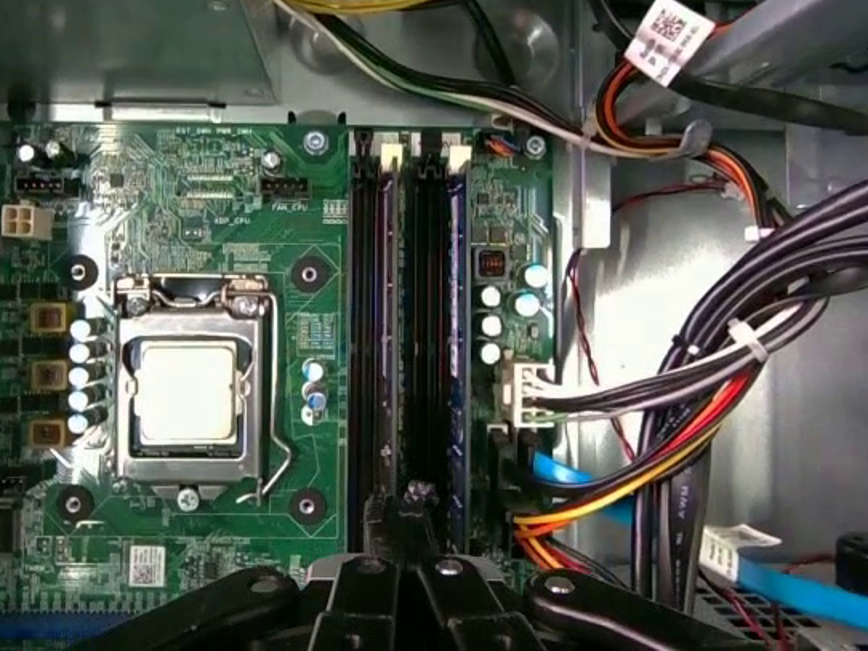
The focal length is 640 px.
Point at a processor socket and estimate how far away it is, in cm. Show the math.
Position in the image: (186, 391)
Opposite edges: (186, 341), (186, 445)
Span in the image = 445 − 341 = 104 px
Real span ≈ 3.3 cm
Depth = focal length × real span / span in the image = 640 × 3.3 / 104 = 20.3 cm
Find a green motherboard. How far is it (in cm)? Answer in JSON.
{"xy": [217, 205], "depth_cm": 20.8}
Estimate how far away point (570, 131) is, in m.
0.198
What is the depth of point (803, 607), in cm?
17.2
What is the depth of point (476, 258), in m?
0.202
